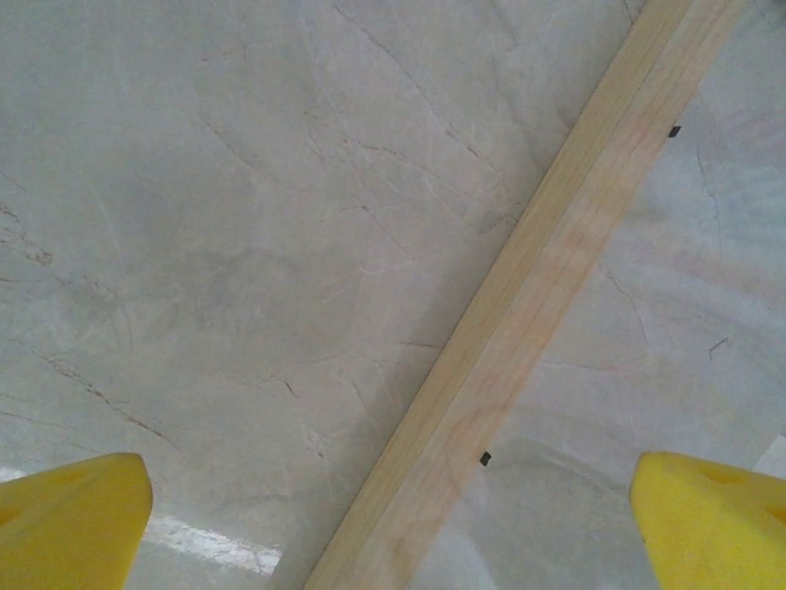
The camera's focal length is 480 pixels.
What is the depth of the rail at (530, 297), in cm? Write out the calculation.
Real size ≈ 2.9 cm
Endpoints: (488, 273), (563, 316)
Apparent size = sqrt((563 - 488)^2 + (316 - 273)^2) = 86 px
Distance from the camera = focal length * real size / apparent size = 480 * 2.9 / 86 = 16.2 cm
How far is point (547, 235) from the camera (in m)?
0.157
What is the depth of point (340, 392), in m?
0.163
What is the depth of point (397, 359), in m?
0.168
